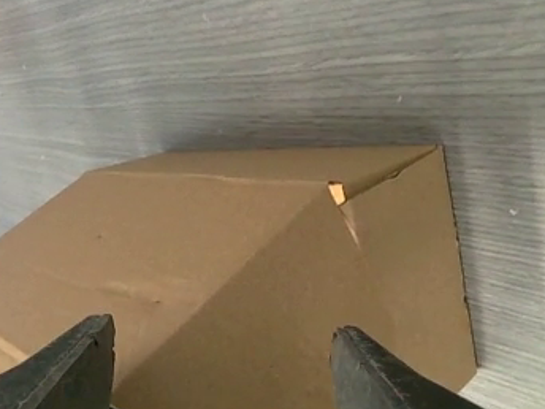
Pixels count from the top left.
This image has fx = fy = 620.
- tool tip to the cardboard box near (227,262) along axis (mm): 28
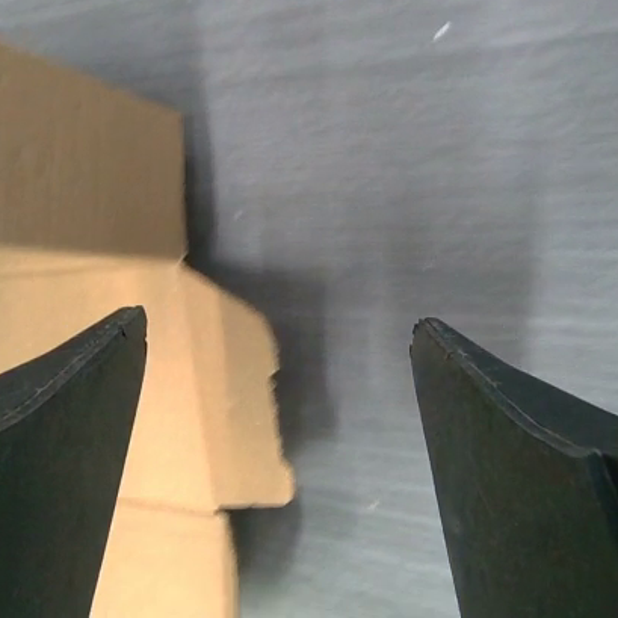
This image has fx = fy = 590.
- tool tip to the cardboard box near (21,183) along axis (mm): 26
